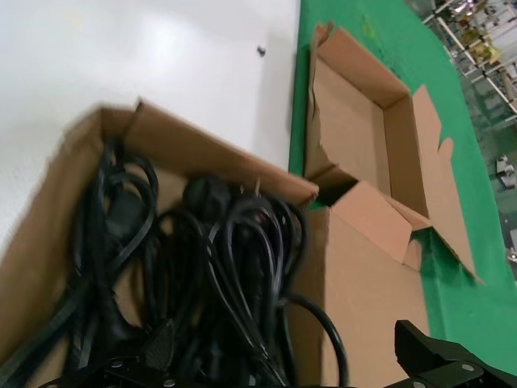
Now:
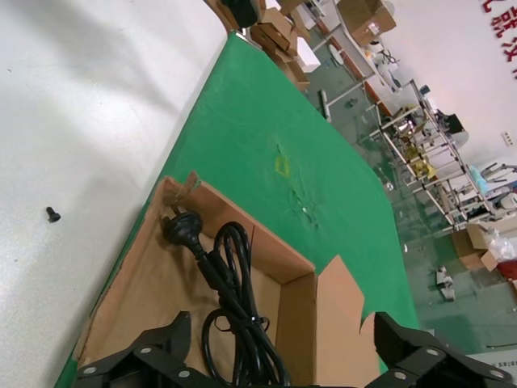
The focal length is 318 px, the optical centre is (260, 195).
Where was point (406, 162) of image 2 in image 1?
[465, 49]
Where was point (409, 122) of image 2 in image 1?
[469, 1]
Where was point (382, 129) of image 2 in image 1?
[436, 14]
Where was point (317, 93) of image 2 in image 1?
out of view
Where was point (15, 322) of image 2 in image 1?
[267, 101]
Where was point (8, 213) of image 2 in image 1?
[243, 49]
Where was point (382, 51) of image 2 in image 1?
out of view
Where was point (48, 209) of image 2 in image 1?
[258, 48]
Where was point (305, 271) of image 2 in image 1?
[402, 94]
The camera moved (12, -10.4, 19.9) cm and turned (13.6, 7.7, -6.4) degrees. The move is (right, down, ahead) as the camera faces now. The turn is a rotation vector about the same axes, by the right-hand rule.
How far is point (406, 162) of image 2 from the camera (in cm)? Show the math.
Match in image 1: (465, 49)
Lens distortion: small
With the camera's turn undone = (465, 49) rotated by (-13.6, -7.7, 6.4) degrees = (407, 157)
Shift in y = 157 - 162 = -5 px, too small to triangulate
Depth by eye ~ 436.1 cm
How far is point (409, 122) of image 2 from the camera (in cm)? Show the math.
Match in image 1: (469, 1)
Lens distortion: small
With the camera's turn undone = (469, 1) rotated by (-13.6, -7.7, 6.4) degrees = (410, 120)
Shift in y = 120 - 122 = -2 px, too small to triangulate
Depth by eye ~ 461.0 cm
